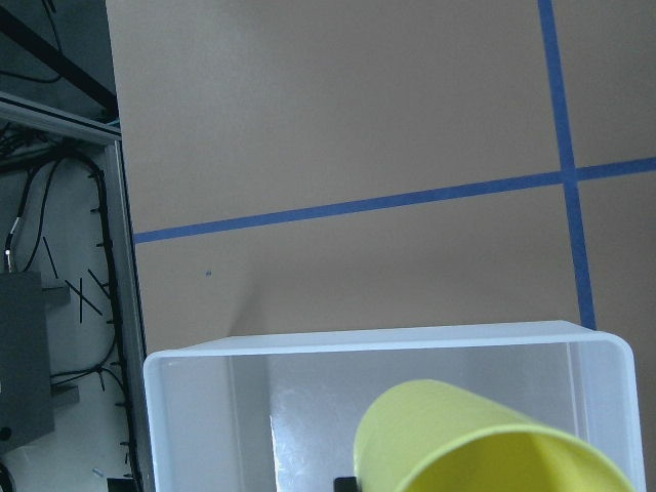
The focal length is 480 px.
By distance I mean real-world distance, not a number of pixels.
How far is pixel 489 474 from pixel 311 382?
22.9 centimetres

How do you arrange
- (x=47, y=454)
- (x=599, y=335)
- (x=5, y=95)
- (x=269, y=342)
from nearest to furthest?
(x=599, y=335)
(x=269, y=342)
(x=5, y=95)
(x=47, y=454)

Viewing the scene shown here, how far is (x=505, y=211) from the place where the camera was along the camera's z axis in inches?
14.60

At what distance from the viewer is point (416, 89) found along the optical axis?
1.272 ft

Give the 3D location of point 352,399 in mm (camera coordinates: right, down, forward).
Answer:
(20, 128, 407)

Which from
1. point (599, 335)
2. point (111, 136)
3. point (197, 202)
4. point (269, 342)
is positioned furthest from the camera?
point (111, 136)

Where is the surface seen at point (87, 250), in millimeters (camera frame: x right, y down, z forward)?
(-676, 5, 1339)

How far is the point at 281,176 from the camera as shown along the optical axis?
0.423 m

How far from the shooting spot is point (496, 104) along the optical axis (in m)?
0.371

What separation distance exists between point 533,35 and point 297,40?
0.191 m

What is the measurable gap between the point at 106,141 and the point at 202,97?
98.4cm

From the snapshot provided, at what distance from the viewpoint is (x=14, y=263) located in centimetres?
141.1

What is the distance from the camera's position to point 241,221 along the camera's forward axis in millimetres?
435

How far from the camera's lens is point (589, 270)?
1.165 feet

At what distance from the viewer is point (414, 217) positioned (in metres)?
0.391

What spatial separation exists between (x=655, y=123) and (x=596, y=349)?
0.169 meters

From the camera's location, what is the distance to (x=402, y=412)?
189 millimetres

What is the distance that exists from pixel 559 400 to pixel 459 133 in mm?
219

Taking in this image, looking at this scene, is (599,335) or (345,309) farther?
(345,309)

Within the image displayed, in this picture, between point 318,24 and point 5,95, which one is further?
point 5,95

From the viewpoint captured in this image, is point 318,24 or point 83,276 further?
point 83,276

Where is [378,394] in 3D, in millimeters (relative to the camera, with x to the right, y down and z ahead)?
(42, 123, 402)

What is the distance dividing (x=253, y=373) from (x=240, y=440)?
0.061 metres
